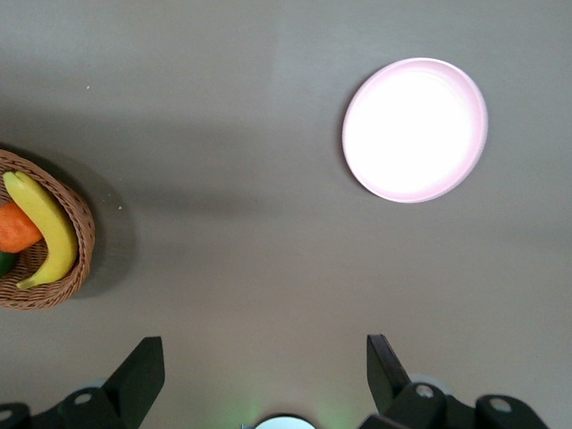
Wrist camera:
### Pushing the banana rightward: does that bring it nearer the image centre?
Yes.

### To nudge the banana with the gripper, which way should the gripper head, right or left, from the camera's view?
Left.

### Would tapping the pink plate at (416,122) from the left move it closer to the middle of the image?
No.

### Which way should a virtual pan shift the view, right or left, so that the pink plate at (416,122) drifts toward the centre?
Right.

